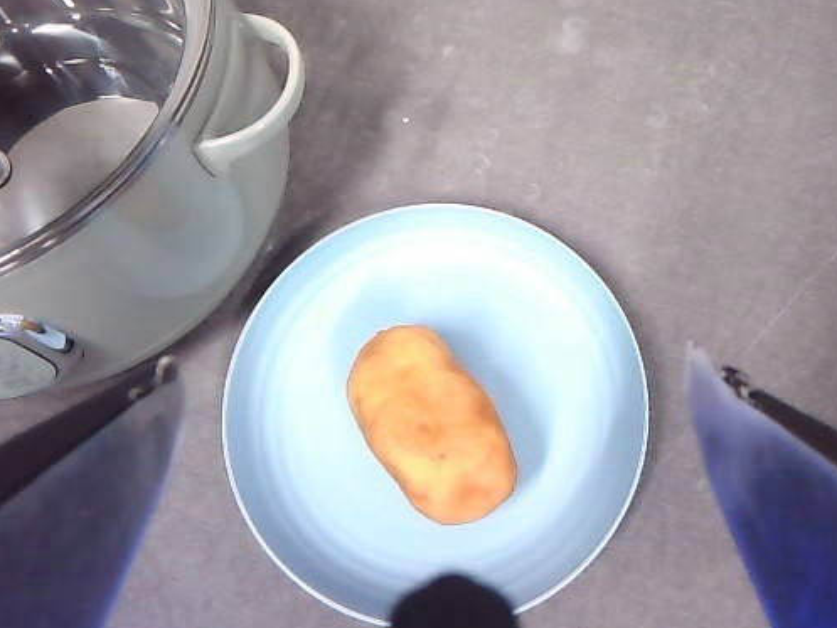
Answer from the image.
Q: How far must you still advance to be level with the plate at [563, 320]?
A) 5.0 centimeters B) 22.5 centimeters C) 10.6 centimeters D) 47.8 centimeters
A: B
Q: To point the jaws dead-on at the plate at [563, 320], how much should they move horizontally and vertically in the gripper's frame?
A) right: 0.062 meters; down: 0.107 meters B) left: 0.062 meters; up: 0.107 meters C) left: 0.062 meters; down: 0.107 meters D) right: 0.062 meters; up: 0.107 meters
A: A
